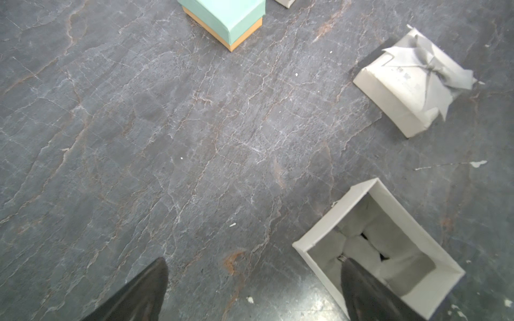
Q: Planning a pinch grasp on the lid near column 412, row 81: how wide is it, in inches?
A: about 2.9in
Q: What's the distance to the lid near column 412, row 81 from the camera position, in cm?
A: about 16.0cm
